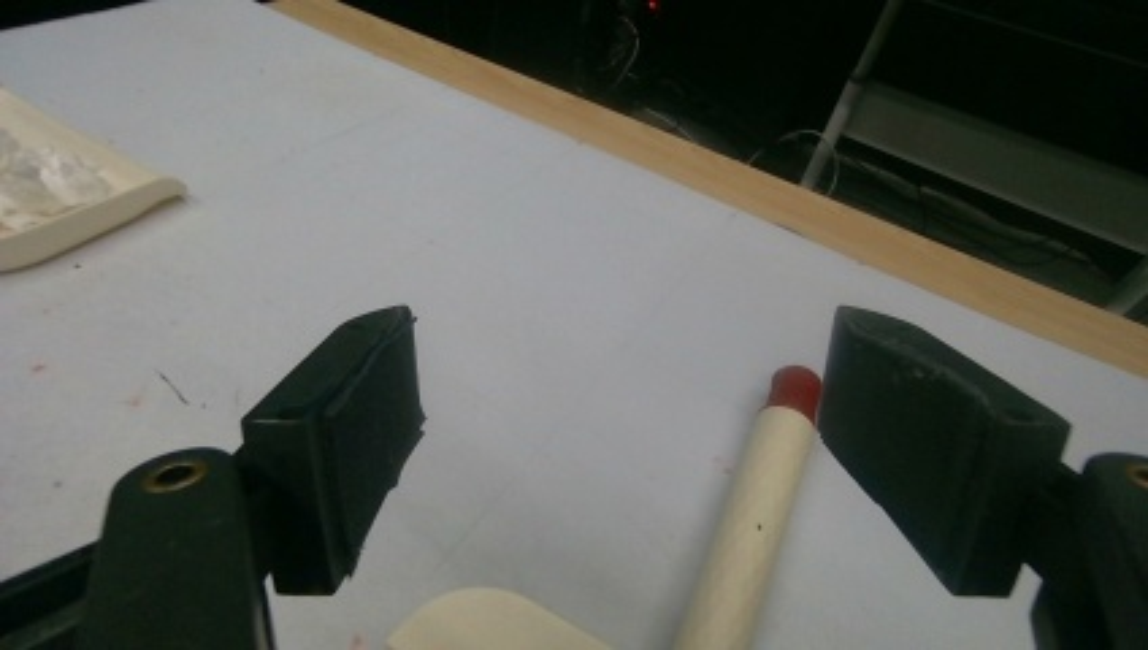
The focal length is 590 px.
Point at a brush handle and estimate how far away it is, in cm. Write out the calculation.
Pixel: (718, 624)
Edges: (727, 504), (783, 523)
Size in the image = √((783 - 727)² + (523 - 504)²) = 59 px
Real size ≈ 2.0 cm
Depth = focal length · real size / size in the image = 590 · 2.0 / 59 = 20.0 cm
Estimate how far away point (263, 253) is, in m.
0.29
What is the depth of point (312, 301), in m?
0.27
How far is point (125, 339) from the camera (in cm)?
24.4
